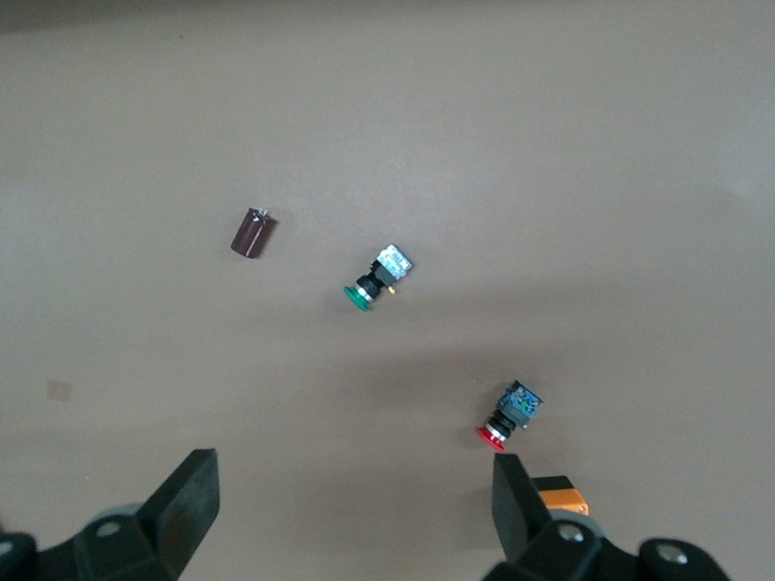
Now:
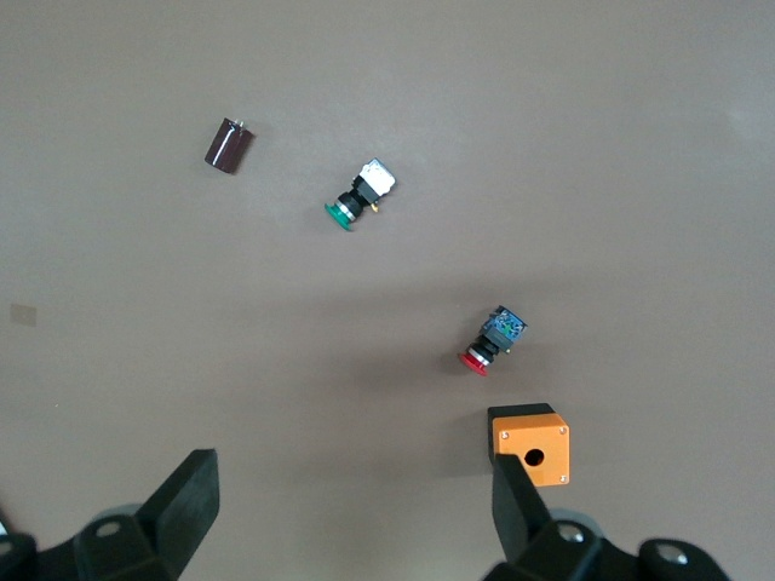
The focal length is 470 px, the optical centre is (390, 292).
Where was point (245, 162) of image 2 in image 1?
[268, 248]
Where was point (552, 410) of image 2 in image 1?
[571, 485]
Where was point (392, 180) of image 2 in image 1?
[409, 264]
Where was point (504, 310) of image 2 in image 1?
[520, 386]
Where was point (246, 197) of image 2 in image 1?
[269, 280]
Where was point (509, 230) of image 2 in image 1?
[523, 308]
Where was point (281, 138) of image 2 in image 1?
[302, 224]
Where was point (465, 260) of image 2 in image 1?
[480, 338]
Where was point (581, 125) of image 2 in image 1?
[591, 207]
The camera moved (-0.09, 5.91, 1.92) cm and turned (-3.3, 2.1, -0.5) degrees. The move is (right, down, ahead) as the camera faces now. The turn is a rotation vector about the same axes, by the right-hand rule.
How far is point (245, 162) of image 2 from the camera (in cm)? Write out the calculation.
In image 1: (268, 248)
Lens distortion: small
With the camera's turn undone = (268, 248) rotated by (3.3, -2.1, 0.5) degrees = (249, 219)
Parallax in y = 219 - 162 = 57 px
Pixels from centre = 219 - 292 = -73 px
Depth = (focal length × move down - pixels from centre × move ahead) / parallax = (470 × 5.91 - (-73) × 1.92) / 57 = (2777.7 - (-140.16)) / 57 = 2917.86 / 57 = 51.2 cm
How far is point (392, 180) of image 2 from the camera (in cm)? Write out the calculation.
In image 1: (409, 264)
Lens distortion: small
With the camera's turn undone = (409, 264) rotated by (3.3, -2.1, 0.5) degrees = (392, 237)
Parallax in y = 237 - 180 = 57 px
Pixels from centre = 237 - 292 = -55 px
Depth = (focal length × move down - pixels from centre × move ahead) / parallax = (470 × 5.91 - (-55) × 1.92) / 57 = (2777.7 - (-105.6)) / 57 = 2883.3 / 57 = 50.6 cm
